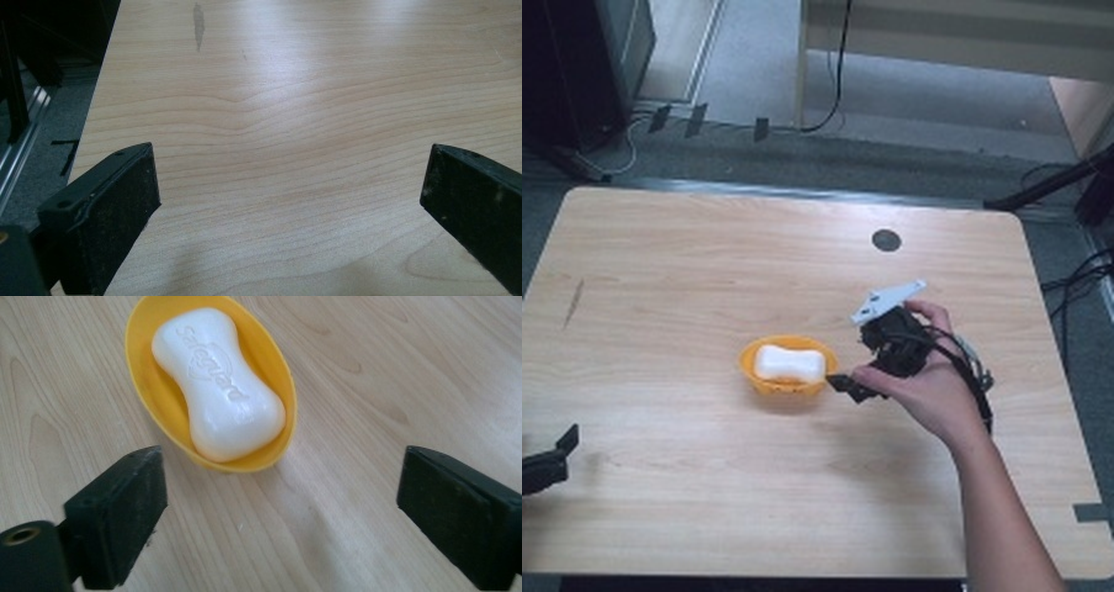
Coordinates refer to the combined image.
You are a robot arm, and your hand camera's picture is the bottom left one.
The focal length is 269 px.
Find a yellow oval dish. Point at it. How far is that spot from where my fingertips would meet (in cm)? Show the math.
Where the fingertips would meet: at (281, 459), depth ≈ 11.2 cm
Yellow oval dish: at (277, 383), depth ≈ 15.3 cm
Forward = object depth - fingertip depth = 15.3 - 11.2 = 4.1 cm
Right of the fingertips ≈ 0.1 cm
Down from the fingertips ≈ -4.1 cm
Distance = sqrt(forward^2 + right^2 + down^2) = sqrt(4.1^2 + 0.1^2 + (-4.1)^2) = 5.8 cm
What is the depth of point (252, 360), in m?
0.164
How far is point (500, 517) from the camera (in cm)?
5.9
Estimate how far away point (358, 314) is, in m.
0.220
